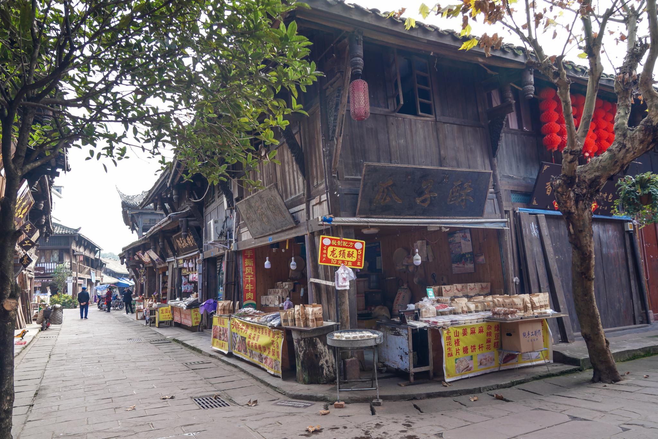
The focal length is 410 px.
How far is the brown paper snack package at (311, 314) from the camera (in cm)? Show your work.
Edge pixels: (307, 304), (311, 327)
Actual size: about 39.2 cm
Size in the image = sqrt((311 - 307)^2 + (327 - 304)^2) = 23 px
Distance = focal length * actual size / size in the image = 410 * 39.2 / 23 = 698.8 cm
